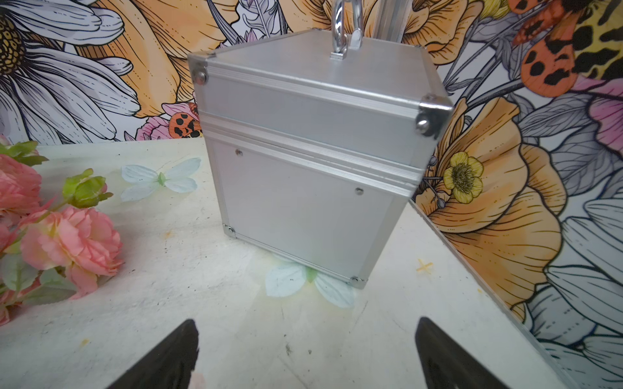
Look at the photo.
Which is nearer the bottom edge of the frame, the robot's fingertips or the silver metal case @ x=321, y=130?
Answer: the robot's fingertips
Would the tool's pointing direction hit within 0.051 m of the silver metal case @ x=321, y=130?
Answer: nope
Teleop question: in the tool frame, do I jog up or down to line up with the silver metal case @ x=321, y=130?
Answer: up
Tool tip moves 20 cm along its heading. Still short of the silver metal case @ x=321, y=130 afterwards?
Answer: nope
